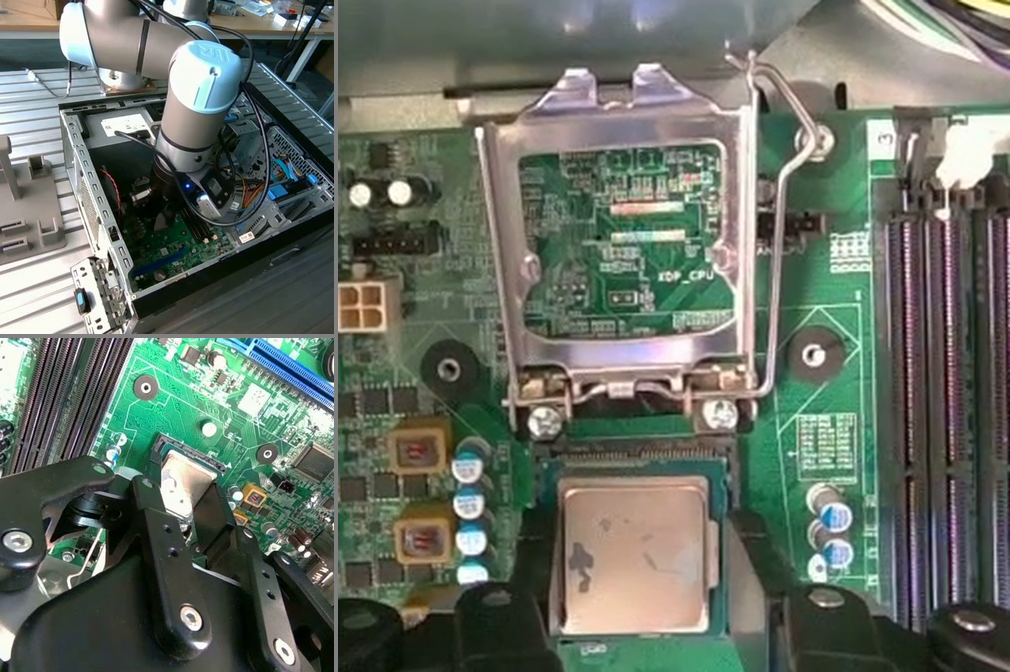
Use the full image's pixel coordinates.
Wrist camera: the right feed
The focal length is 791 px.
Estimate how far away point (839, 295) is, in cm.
15.9
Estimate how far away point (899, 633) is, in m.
0.108
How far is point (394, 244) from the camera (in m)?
0.155
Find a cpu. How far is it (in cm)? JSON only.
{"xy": [638, 552], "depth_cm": 15.5}
